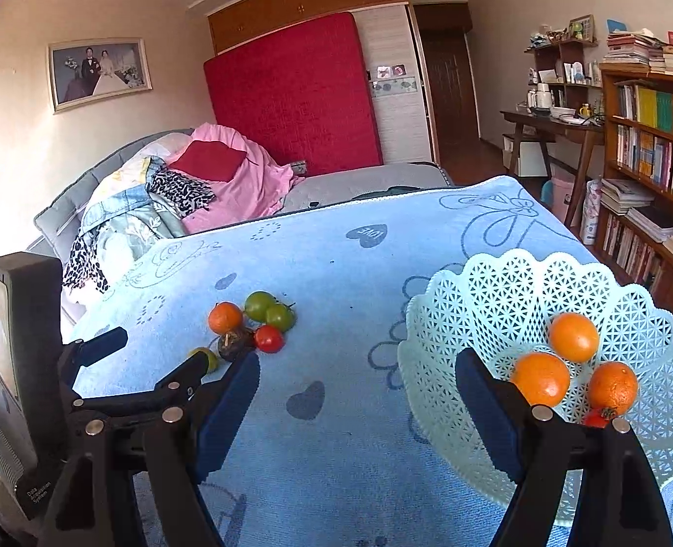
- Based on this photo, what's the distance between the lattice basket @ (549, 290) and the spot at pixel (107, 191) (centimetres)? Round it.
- 161cm
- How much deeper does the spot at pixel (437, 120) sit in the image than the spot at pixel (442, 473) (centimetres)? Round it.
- 449cm
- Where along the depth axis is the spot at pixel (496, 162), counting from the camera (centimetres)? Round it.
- 323cm
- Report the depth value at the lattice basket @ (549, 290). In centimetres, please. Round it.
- 21cm
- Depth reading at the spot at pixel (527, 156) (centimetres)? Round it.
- 221cm
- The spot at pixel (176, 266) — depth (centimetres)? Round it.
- 50cm
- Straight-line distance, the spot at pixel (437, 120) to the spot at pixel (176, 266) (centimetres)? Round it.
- 536cm
